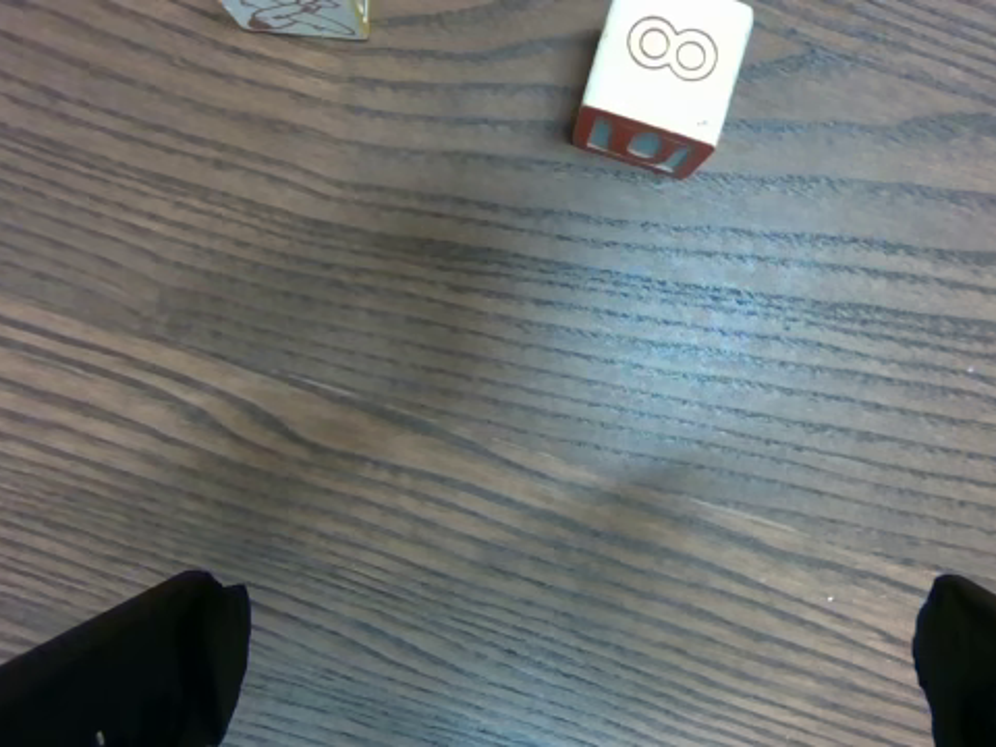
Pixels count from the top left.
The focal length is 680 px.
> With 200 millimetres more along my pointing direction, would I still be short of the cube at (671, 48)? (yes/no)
No.
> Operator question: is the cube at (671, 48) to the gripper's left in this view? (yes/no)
No.
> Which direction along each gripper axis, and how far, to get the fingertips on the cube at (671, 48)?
Right 25 millimetres; up 72 millimetres; forward 87 millimetres.
